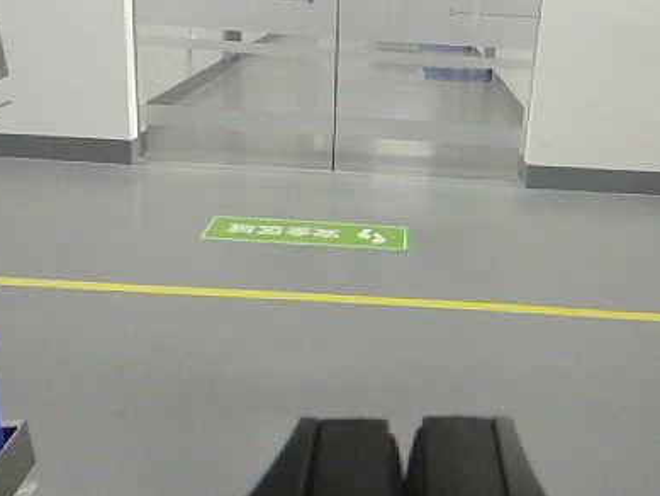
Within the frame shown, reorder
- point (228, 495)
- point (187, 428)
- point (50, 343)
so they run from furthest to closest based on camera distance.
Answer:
point (50, 343)
point (187, 428)
point (228, 495)

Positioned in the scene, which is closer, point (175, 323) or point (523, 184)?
point (175, 323)

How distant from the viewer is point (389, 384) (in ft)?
6.672

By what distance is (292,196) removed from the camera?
356.1 cm

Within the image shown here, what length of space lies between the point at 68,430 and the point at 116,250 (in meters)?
1.116

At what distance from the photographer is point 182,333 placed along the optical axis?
228.5 centimetres

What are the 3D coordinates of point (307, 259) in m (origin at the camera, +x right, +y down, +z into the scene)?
(-0.071, 0.038, 2.847)

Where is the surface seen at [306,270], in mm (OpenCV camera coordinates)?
(-74, 76, 2744)

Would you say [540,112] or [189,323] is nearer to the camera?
[189,323]

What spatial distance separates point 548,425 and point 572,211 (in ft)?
5.762

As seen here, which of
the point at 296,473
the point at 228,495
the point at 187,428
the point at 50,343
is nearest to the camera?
the point at 296,473

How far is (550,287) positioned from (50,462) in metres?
1.609

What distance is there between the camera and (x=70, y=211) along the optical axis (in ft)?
10.773

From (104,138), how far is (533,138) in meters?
1.991

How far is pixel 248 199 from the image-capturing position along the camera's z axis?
3492 millimetres

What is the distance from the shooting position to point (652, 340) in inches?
90.82

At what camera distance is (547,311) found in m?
2.471

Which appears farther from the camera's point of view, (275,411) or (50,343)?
(50,343)

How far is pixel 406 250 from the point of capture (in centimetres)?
294.6

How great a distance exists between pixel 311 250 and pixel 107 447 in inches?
50.20

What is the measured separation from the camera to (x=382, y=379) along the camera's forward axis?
2060 mm

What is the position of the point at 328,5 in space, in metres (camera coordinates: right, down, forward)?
(-0.003, -1.090, 3.745)

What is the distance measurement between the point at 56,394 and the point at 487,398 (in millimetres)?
1007
